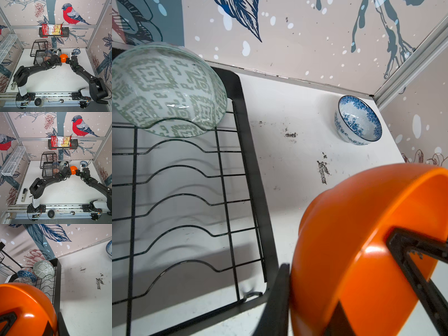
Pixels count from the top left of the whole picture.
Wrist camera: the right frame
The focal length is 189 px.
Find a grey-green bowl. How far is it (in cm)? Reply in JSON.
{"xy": [165, 90], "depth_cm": 25.9}
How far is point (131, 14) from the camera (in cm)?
30.5
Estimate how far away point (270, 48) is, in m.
0.421
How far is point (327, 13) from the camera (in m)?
0.394
